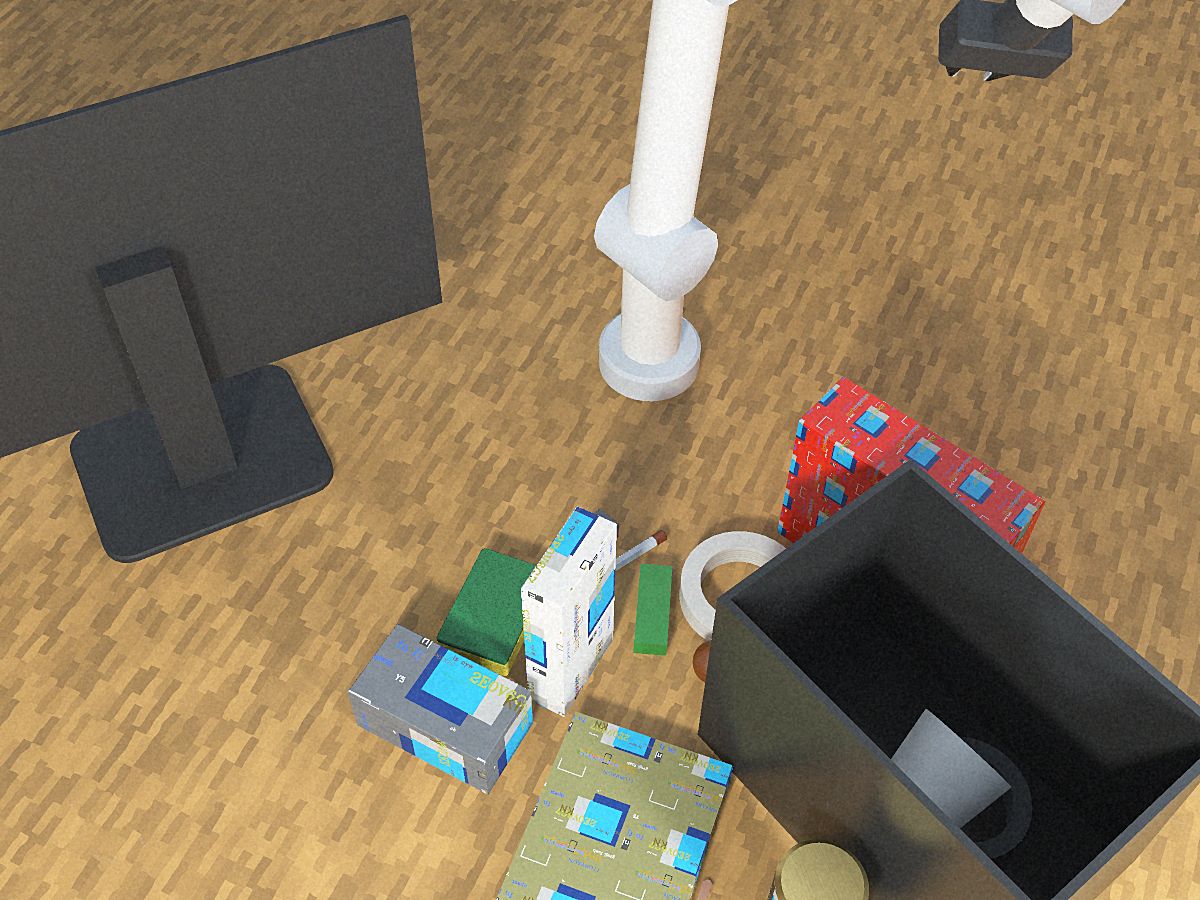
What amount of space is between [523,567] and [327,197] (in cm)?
36.1

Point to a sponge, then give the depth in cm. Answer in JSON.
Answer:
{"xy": [488, 612], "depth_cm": 122.2}

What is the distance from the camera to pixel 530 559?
1287 mm

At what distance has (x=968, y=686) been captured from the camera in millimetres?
1176

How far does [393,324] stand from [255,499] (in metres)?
0.254

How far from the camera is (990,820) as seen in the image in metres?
1.137

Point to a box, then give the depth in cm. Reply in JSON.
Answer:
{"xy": [442, 708], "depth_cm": 112.8}

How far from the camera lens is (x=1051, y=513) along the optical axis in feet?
4.343

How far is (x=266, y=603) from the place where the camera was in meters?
1.257

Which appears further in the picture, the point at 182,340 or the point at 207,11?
the point at 207,11

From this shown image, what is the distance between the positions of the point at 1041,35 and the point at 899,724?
2.234 ft

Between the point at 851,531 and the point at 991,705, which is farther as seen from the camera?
the point at 991,705

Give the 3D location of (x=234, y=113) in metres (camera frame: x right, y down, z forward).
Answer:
(-0.279, -0.257, 1.074)

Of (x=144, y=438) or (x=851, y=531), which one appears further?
(x=144, y=438)

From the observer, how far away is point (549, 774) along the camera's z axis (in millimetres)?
1134

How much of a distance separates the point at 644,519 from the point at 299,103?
486 mm

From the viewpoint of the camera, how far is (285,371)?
140.8 centimetres

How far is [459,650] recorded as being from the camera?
1208 mm

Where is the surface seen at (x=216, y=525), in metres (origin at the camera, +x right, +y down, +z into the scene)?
(-0.353, 0.070, 1.296)
